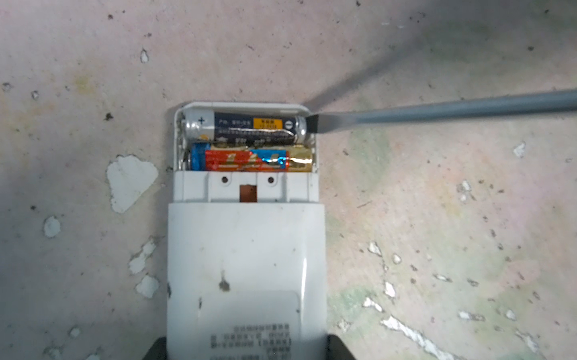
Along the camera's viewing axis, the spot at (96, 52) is 97 mm out.
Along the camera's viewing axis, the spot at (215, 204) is 86 mm out.
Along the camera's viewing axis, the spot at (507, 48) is 139 mm out.
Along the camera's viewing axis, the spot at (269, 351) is 83 mm out.
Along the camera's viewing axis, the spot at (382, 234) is 115 mm out.
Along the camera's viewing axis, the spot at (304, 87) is 115 mm out.
